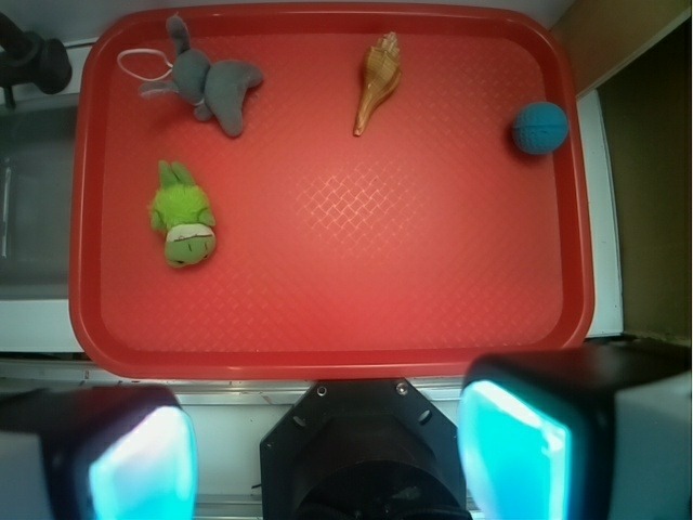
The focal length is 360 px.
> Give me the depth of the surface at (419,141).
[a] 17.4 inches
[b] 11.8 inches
b
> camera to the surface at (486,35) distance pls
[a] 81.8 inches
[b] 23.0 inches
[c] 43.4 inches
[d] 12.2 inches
d
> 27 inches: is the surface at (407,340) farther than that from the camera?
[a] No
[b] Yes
a
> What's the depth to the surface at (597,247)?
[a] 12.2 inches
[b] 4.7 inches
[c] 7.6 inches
a
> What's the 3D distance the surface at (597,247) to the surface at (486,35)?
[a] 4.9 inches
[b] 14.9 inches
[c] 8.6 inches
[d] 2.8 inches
c
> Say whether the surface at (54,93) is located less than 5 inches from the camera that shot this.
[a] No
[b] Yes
a
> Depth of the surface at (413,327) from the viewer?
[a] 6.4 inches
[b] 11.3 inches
b
